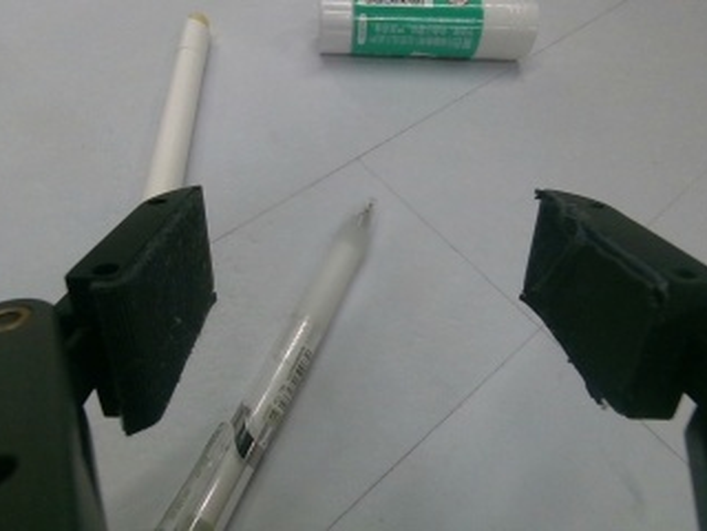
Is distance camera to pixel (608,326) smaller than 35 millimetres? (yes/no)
no
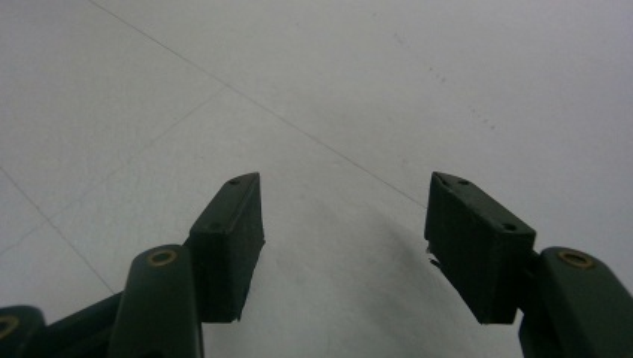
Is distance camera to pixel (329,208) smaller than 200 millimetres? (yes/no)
yes
